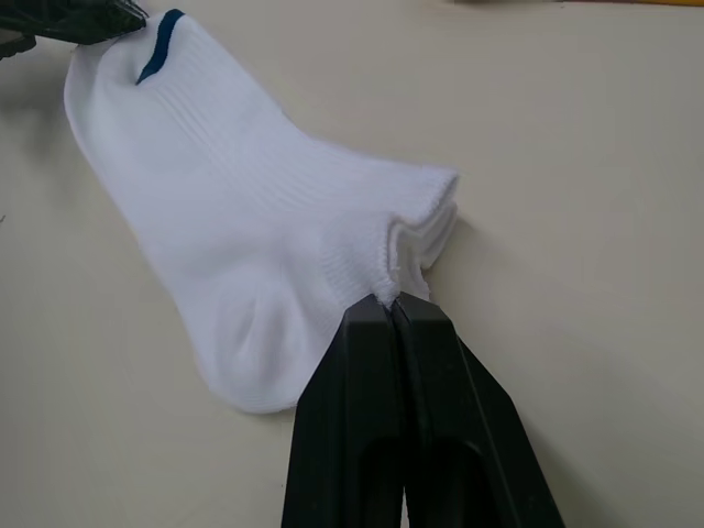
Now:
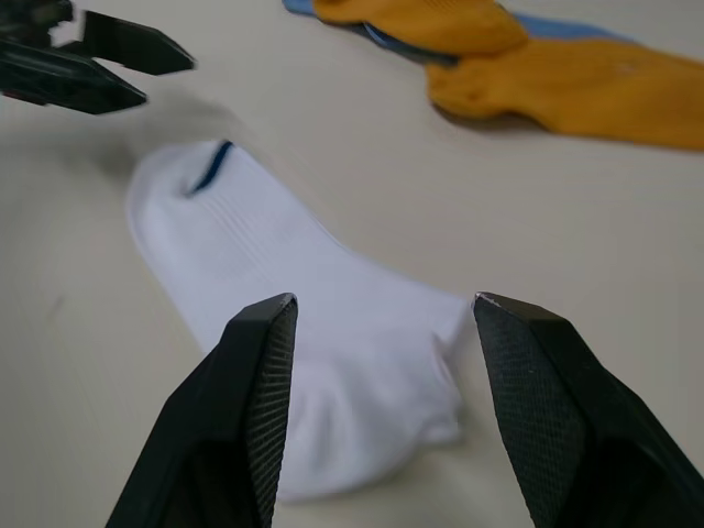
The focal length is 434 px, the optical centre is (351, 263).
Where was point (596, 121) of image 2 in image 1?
out of view
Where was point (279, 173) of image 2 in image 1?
[240, 51]
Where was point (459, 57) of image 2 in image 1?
out of view
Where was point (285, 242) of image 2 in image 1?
[242, 128]
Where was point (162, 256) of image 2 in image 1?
[103, 151]
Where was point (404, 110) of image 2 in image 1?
out of view
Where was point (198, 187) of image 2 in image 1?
[146, 71]
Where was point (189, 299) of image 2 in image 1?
[131, 197]
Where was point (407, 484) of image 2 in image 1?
hidden
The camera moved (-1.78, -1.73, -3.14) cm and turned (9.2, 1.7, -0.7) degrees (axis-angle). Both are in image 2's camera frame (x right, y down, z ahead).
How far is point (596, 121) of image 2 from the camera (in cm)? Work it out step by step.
Match in image 1: out of view, so can't triangulate
Depth: about 23.1 cm
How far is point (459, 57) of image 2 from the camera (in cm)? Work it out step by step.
Match in image 1: out of view, so can't triangulate
Depth: about 28.5 cm
